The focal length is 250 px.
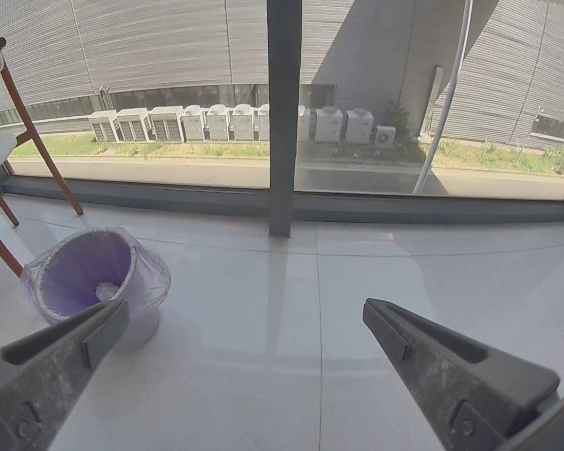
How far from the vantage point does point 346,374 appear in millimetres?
543

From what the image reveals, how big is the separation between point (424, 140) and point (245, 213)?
63.7cm

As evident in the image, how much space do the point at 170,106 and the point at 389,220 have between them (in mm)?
818

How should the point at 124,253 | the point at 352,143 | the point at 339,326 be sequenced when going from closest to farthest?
the point at 124,253 → the point at 339,326 → the point at 352,143

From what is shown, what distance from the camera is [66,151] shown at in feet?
2.624

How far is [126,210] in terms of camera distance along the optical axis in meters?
0.853

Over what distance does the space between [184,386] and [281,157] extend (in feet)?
1.883

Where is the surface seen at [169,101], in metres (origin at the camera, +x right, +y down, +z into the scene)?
(-0.342, -0.375, 0.663)

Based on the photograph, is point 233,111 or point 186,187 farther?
point 186,187

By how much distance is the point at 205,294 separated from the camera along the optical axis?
665 millimetres

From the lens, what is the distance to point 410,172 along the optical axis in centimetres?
82.1

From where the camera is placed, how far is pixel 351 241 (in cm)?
80.6

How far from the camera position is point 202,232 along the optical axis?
0.808 meters

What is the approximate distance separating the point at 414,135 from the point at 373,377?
67.4 centimetres

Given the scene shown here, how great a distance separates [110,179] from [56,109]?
0.367m

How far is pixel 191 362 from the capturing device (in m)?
0.540

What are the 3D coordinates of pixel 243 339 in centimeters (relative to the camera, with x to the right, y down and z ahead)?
(-8.6, 27.6, 58.9)

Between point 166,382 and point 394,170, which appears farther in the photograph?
point 394,170

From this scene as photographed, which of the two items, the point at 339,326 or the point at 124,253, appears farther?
the point at 339,326

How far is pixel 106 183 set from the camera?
876 mm

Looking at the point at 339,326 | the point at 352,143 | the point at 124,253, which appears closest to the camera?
the point at 124,253

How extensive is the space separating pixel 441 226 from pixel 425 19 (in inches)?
26.45

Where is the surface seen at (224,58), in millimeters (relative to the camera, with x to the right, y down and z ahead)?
(-145, -442, 567)
